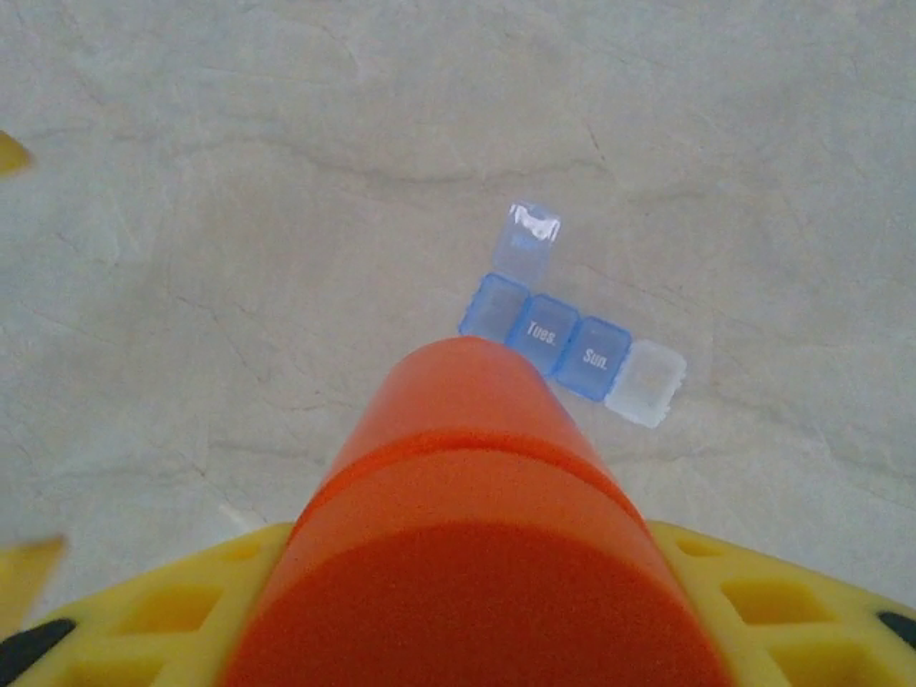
range to the orange cap near (468,550) - 2.0 inches.
the blue box near (598,347) measured width - 1.1 inches.
the blue box near (598,347) ↔ the orange cap near (468,550) distance - 9.8 inches.
